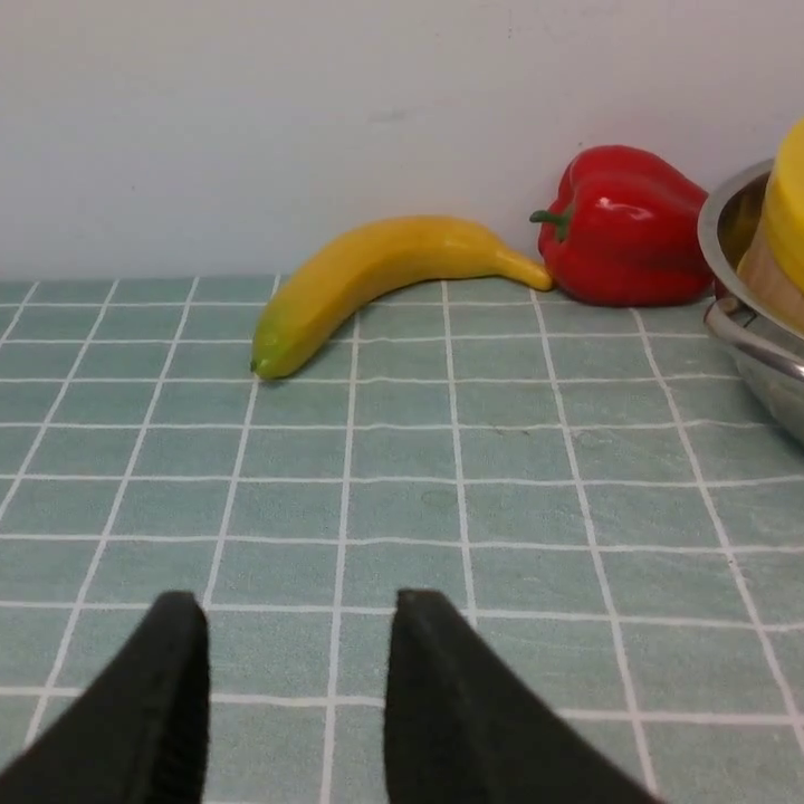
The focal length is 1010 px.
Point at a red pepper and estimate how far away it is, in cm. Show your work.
Pixel: (618, 243)
Opposite edges: (613, 145), (626, 306)
Size in the image = √((626 - 613)² + (306 - 145)²) = 162 px
True size ≈ 8.1 cm
Depth = focal length · true size / size in the image = 1010 · 8.1 / 162 = 50.5 cm
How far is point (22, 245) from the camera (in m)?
0.588
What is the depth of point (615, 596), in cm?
35.3
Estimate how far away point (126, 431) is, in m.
0.448
